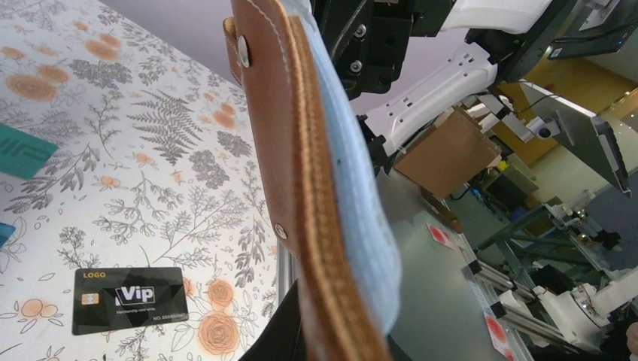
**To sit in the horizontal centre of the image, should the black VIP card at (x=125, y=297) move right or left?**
right

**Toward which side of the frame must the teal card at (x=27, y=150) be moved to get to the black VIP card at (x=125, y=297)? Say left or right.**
right

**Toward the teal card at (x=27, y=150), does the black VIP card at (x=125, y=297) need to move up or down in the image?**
up

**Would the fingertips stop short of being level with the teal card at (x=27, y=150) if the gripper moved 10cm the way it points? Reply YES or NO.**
YES

